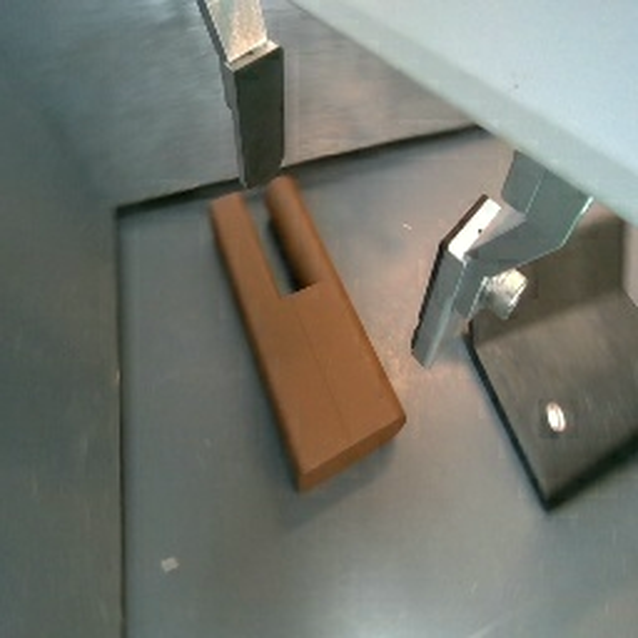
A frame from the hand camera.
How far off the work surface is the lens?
204 mm
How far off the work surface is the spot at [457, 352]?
0 mm
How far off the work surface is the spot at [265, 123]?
109 mm
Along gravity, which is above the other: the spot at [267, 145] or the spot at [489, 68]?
the spot at [489, 68]
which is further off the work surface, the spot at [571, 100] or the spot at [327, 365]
the spot at [571, 100]
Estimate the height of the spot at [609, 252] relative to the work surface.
25 mm
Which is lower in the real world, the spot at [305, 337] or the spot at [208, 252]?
the spot at [208, 252]
